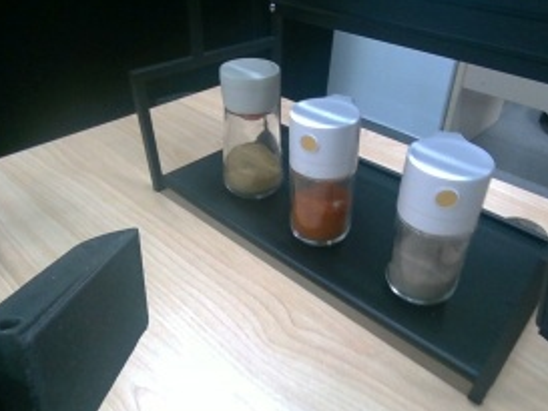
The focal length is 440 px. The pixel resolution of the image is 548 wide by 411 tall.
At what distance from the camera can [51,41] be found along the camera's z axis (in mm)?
1087

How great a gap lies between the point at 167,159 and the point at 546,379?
481mm

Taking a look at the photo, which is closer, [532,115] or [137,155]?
[137,155]

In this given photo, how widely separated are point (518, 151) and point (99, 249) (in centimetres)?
216.9

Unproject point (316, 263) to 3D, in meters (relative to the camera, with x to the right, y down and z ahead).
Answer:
(0.038, 0.052, 0.390)

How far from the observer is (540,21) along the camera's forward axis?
0.345 meters

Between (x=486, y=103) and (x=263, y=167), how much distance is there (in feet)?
6.045

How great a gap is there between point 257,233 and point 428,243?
0.565ft

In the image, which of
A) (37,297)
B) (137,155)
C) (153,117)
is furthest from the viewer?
(153,117)

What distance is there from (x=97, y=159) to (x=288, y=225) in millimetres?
298

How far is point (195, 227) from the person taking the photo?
459mm

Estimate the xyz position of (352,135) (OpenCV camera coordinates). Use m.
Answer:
(0.065, -0.058, 0.358)

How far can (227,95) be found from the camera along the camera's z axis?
42.8 centimetres

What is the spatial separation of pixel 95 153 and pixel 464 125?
1.701m

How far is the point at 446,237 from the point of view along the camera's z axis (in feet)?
1.015

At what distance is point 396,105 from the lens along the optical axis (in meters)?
1.883

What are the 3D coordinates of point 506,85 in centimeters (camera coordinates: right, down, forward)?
(84.2, -43.5, 153.0)

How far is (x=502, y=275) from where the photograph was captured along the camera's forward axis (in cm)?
37.4

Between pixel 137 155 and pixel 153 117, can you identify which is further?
pixel 153 117

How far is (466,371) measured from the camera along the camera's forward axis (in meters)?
0.296

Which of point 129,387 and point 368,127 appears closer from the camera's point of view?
point 129,387

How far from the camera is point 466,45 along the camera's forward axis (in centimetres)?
39.8

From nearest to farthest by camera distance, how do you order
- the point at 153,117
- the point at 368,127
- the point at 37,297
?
the point at 37,297 < the point at 153,117 < the point at 368,127
